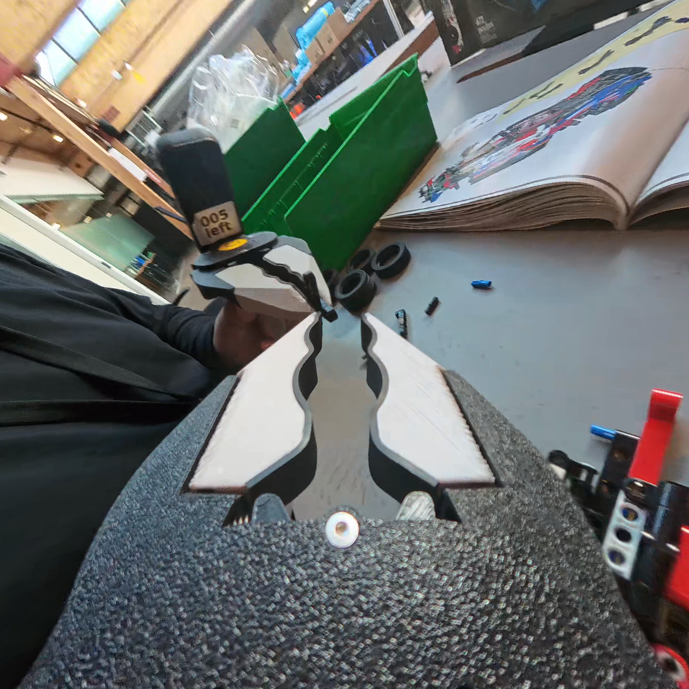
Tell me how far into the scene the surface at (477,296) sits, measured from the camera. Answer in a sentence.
From the lens, the surface at (477,296) is about 228 millimeters away.
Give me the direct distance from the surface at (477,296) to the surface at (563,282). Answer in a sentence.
The straight-line distance between the surface at (477,296) and the surface at (563,282) is 55 millimeters.
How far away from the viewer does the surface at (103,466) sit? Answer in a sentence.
The picture puts the surface at (103,466) at a depth of 197 millimeters.
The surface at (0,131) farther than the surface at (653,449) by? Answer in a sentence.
The front-to-back separation from the surface at (653,449) back to the surface at (0,131) is 4046 millimeters.
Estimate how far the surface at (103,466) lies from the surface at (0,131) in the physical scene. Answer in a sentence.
The actual distance between the surface at (0,131) and the surface at (103,466) is close to 6974 millimeters.
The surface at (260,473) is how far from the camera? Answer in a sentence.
From the look of it, the surface at (260,473) is 65 millimeters from the camera.
